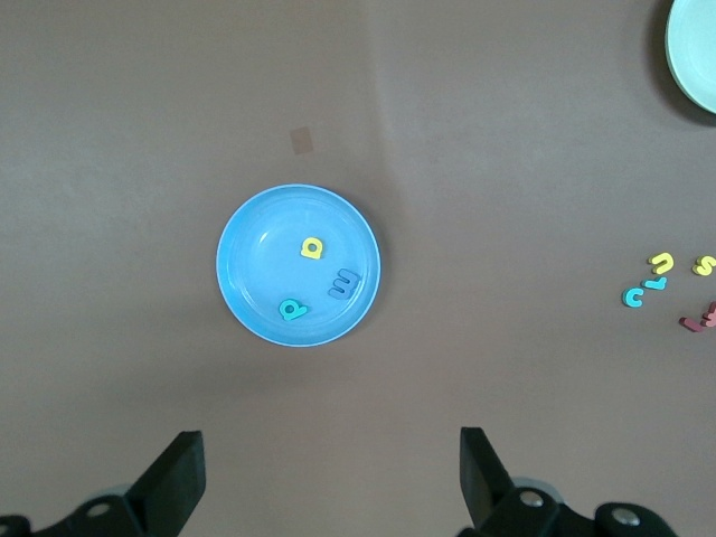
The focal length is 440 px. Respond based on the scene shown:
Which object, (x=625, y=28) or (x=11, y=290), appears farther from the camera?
(x=11, y=290)

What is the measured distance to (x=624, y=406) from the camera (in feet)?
1.874

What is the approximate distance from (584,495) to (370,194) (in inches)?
19.77

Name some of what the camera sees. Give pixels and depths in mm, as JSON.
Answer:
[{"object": "blue plate", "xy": [255, 244], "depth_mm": 536}, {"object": "pale green plate", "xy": [696, 50], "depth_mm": 496}]

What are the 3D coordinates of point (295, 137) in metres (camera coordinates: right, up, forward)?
(-0.079, 0.165, 0.524)

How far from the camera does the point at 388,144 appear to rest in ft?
1.722

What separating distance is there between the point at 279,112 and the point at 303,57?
70 mm

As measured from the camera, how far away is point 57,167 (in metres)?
0.530

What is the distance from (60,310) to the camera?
556 mm

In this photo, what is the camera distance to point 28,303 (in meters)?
0.555

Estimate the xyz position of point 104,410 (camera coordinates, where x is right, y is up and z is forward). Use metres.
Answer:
(-0.344, -0.183, 0.575)

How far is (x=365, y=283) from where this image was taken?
1.770ft

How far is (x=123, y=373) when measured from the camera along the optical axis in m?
0.568

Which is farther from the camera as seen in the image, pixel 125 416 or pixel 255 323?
pixel 125 416

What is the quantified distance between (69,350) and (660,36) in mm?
829

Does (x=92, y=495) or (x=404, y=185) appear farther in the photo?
(x=92, y=495)

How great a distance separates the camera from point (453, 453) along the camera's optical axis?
58.2 cm

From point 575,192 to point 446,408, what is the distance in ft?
1.048
